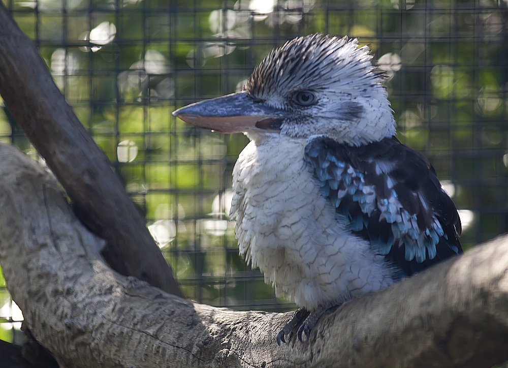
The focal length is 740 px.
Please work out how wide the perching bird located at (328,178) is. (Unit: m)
0.135 m
